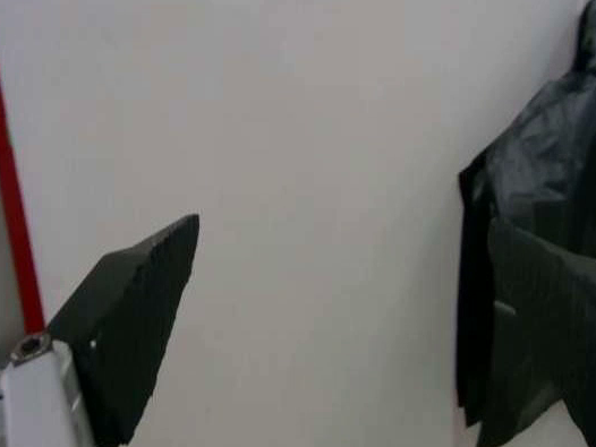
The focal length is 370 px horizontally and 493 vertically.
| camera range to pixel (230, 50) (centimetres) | 46.9 |
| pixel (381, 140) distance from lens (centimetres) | 47.7 |
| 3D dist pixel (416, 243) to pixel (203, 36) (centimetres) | 34.6 |
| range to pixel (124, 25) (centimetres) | 47.3 |
